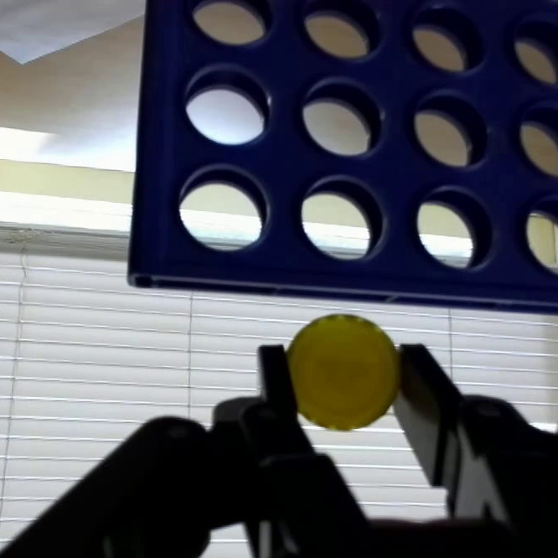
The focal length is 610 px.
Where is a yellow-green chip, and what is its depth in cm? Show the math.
Pixel: (341, 353)
Edges: (332, 315), (358, 427)
Size in pixels = √((358 − 332)² + (427 − 315)²) = 115 px
Real size ≈ 2.9 cm
Distance = focal length × real size / size in pixels = 610 × 2.9 / 115 = 15.4 cm
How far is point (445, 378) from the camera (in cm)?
14.2
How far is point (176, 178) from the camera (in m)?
0.17
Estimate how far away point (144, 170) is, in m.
0.17
